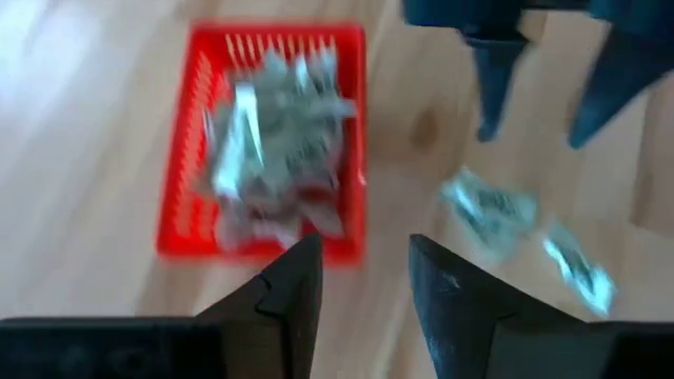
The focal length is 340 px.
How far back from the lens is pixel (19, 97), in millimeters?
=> It's about 268 millimeters away.
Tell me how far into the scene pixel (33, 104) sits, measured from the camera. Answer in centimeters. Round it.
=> About 27 centimeters from the camera.
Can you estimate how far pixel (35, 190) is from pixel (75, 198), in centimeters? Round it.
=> I get 3 centimeters.
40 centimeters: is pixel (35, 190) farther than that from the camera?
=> no
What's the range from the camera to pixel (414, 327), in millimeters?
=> Roughly 223 millimeters.
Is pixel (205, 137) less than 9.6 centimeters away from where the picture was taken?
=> no
